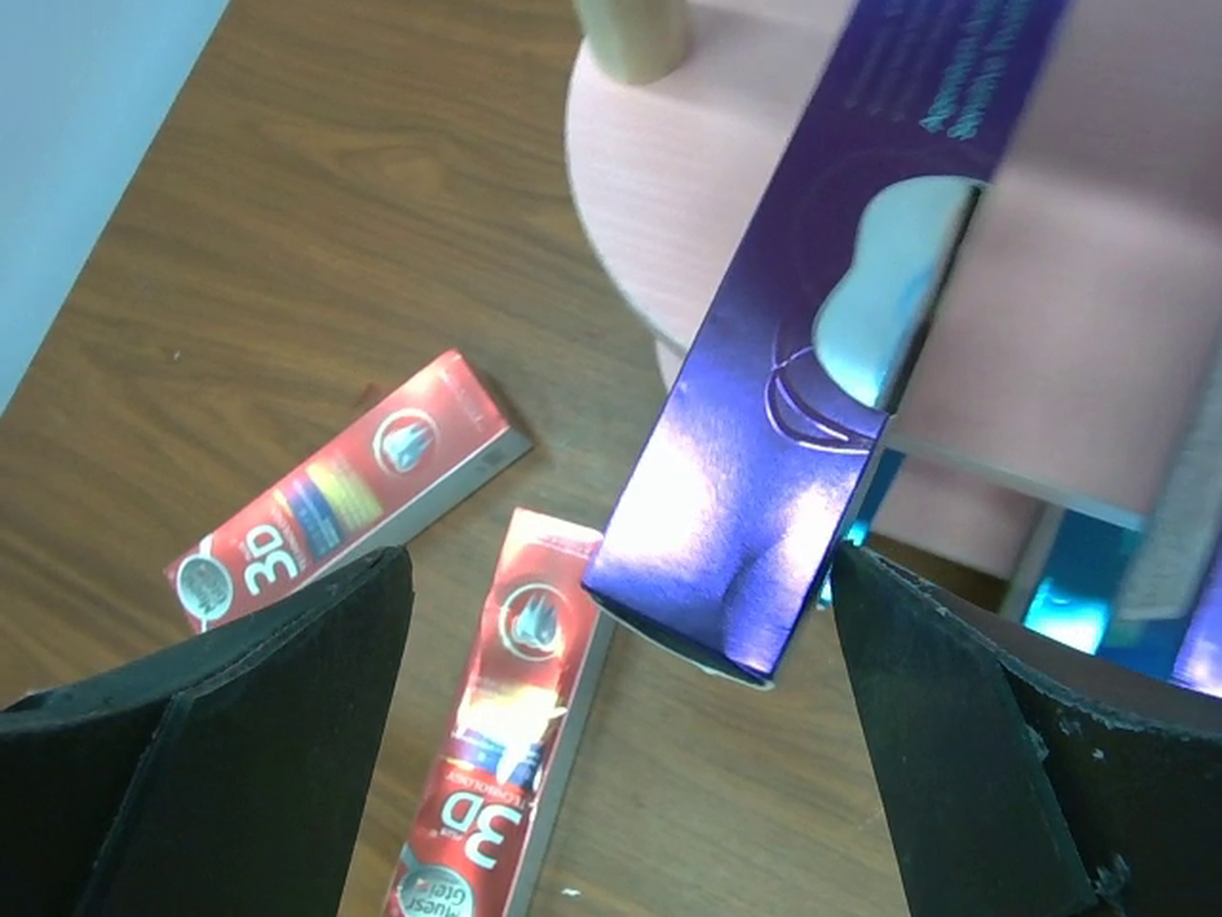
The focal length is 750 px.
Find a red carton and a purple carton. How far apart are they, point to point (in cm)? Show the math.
Red carton: pixel (440, 438), depth ≈ 37.5 cm
Purple carton: pixel (732, 514), depth ≈ 13.9 cm
Offset across the image ≈ 11.5 cm
Depth offset = 37.5 - 13.9 = 23.6 cm
Distance = √(offset across the image² + depth offset²) = √(11.5² + 23.6²) = 26.3 cm
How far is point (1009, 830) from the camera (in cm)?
8.1
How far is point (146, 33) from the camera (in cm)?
50.3
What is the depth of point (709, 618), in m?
0.135
